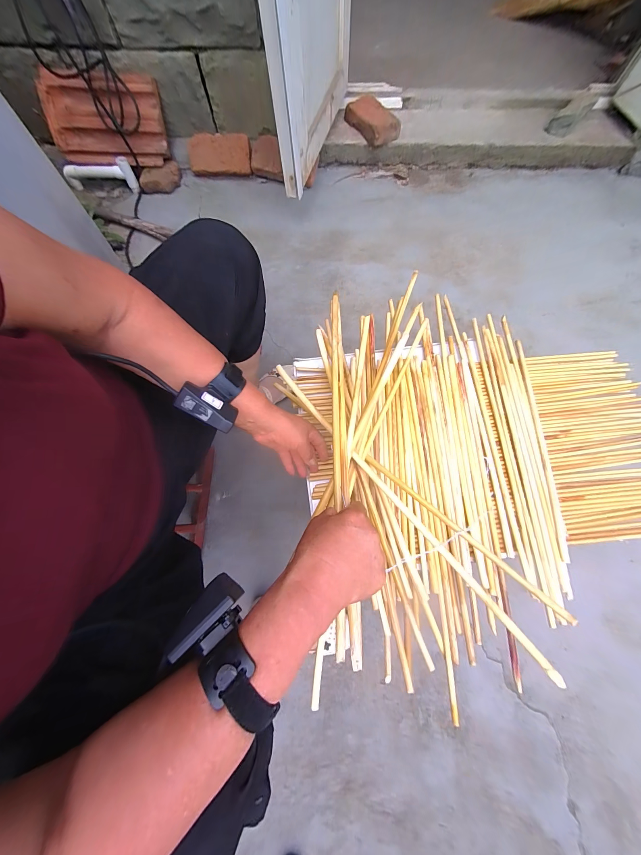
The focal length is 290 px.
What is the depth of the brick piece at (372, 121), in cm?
104.3
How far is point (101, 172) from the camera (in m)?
1.030
